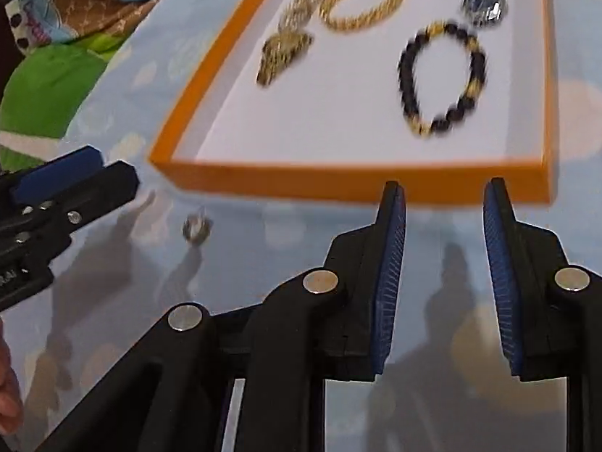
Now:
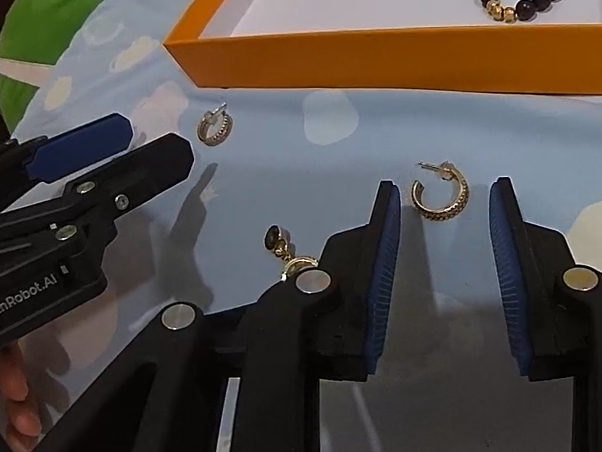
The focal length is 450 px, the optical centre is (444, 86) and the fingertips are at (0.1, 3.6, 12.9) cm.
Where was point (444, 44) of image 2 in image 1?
[364, 175]
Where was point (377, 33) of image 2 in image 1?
[305, 169]
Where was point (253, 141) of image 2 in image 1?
[228, 242]
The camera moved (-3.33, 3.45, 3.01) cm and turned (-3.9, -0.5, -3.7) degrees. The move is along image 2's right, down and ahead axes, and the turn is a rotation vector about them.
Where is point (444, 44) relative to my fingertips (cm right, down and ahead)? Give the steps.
Same point in image 1: (364, 175)
Lens distortion: small
Without the rotation = (364, 175) rotated by (3.9, 0.5, 3.7) degrees = (364, 138)
Parallax in y = 138 − 44 = 94 px
Pixels from centre = 138 − 86 = 52 px
Depth = (focal length × move down − pixels from centre × move ahead) / parallax = (450 × 3.45 − 52 × 3.01) / 94 = (1552.5 − 156.52) / 94 = 1395.98 / 94 = 14.9 cm
Right of the camera = (x − centre x) × depth / focal length = (444 − 444) × 14.9 / 450 = 0.0 cm
Down from the camera = (y − centre y) × depth / focal length = (44 − 86) × 14.9 / 450 = -1.4 cm
From the fingertips = (right, down, depth) − fingertips = (0.0, -1.4, 14.9) − (0.1, 3.6, 12.9) = (-0.1, -5.0, 2.0) cm
Would the fingertips close on that exact spot? no
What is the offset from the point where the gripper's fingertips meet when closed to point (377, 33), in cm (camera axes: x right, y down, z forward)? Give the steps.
Same point in image 1: (305, 169)
Lens distortion: small
Without the rotation = (305, 169) rotated by (3.9, 0.5, 3.7) degrees = (307, 129)
Parallax in y = 129 − 33 = 96 px
Pixels from centre = 129 − 86 = 43 px
Depth = (focal length × move down − pixels from centre × move ahead) / parallax = (450 × 3.45 − 43 × 3.01) / 96 = (1552.5 − 129.43) / 96 = 1423.07 / 96 = 14.8 cm
Right of the camera = (x − centre x) × depth / focal length = (377 − 444) × 14.8 / 450 = -2.2 cm
Down from the camera = (y − centre y) × depth / focal length = (33 − 86) × 14.8 / 450 = -1.7 cm
From the fingertips = (right, down, depth) − fingertips = (-2.2, -1.7, 14.8) − (0.1, 3.6, 12.9) = (-2.3, -5.3, 1.9) cm
Would the fingertips close on that exact spot? no
